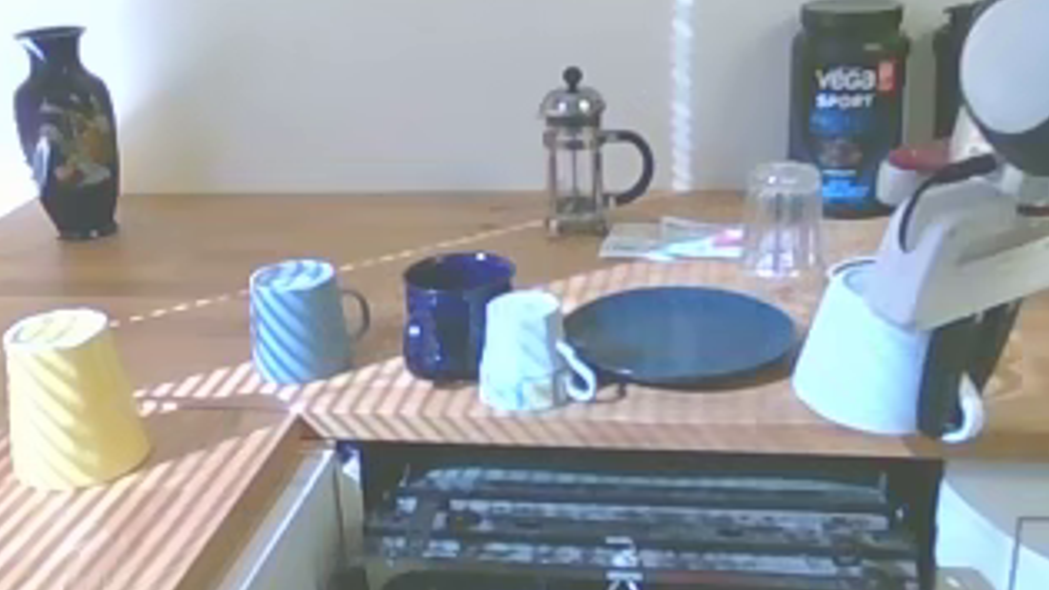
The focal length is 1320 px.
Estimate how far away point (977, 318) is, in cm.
79.5
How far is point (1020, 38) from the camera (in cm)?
60.0
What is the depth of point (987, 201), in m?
0.735
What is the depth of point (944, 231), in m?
0.722
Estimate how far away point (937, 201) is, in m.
0.728
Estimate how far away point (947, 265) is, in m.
0.738
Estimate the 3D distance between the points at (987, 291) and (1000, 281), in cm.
1.1
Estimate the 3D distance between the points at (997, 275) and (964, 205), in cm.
7.0
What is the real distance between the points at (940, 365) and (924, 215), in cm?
14.0
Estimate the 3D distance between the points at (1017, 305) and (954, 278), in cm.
9.3
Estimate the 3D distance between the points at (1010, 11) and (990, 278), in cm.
20.6
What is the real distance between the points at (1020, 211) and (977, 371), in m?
0.117
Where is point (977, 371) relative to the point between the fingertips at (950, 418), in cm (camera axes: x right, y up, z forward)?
0.5, 3.1, -3.1
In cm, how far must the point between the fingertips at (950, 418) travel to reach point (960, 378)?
4.4
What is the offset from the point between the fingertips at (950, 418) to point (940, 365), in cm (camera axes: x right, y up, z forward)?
-1.6, 3.5, -2.5
